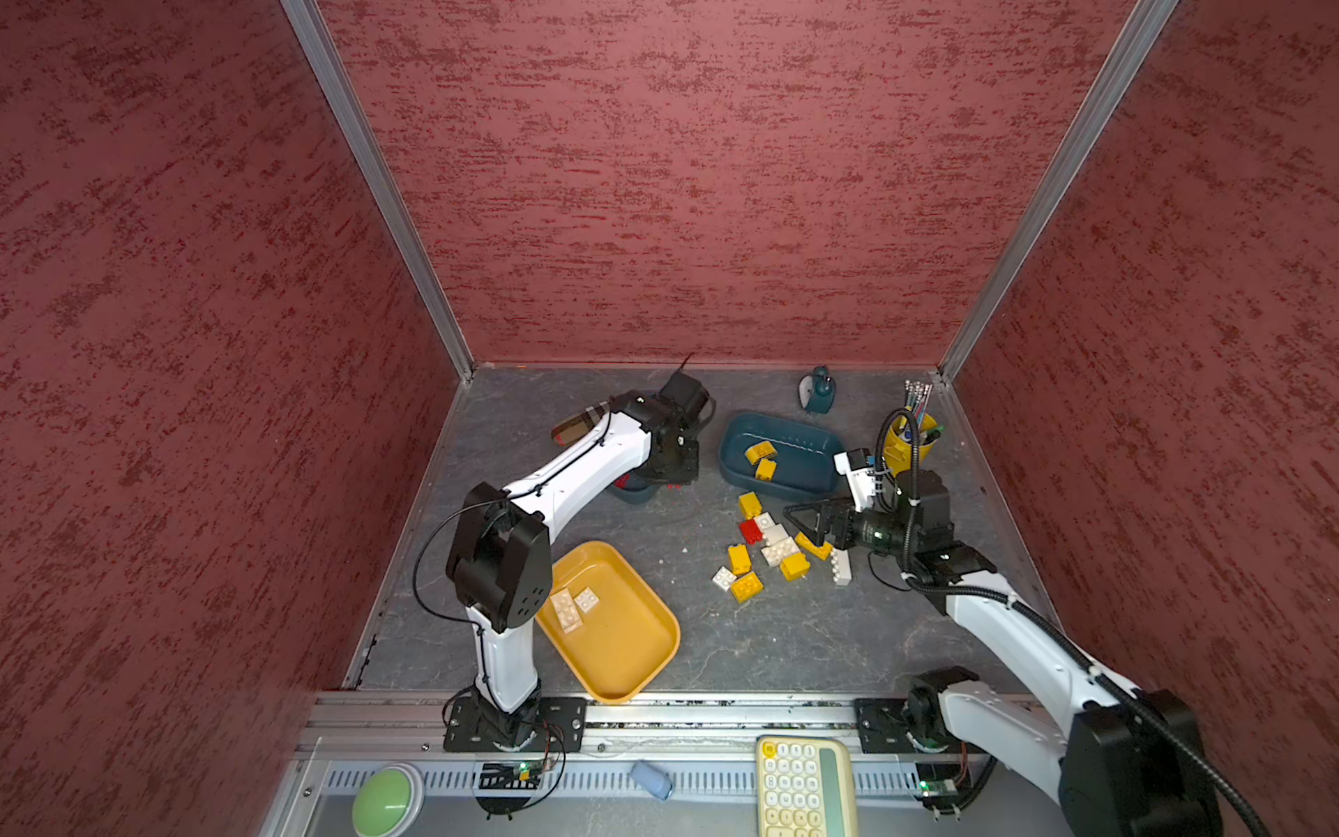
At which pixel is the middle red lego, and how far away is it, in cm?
(750, 529), 96.4 cm
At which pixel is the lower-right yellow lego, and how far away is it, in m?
(796, 566), 0.899 m
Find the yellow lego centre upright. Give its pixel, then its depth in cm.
(739, 559), 90.7 cm
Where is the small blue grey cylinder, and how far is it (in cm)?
(657, 782), 67.2 cm
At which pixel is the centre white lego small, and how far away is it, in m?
(724, 577), 0.897 m
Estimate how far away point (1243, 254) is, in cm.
61.9
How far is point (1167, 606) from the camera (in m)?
0.710
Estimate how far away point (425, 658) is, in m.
0.816
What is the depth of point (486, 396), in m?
1.192
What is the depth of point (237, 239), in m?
0.634
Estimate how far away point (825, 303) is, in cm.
112.9
